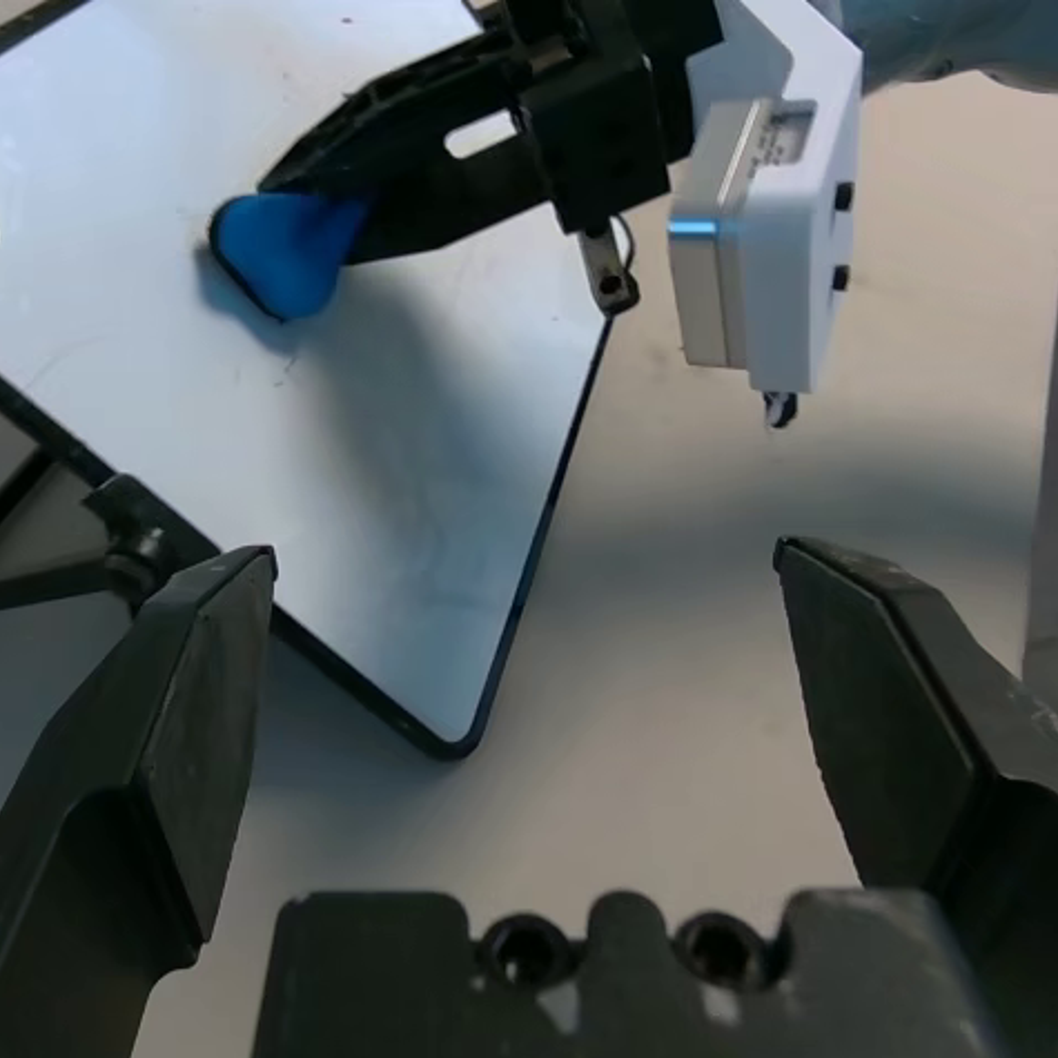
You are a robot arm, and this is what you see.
What's the actual width across the blue eraser near x=286, y=243? (Unit: inches) Digits only. 0.8
From the whiteboard near x=379, y=439, how far is the blue eraser near x=286, y=243? (Unit: inches) Digits only. 1.3
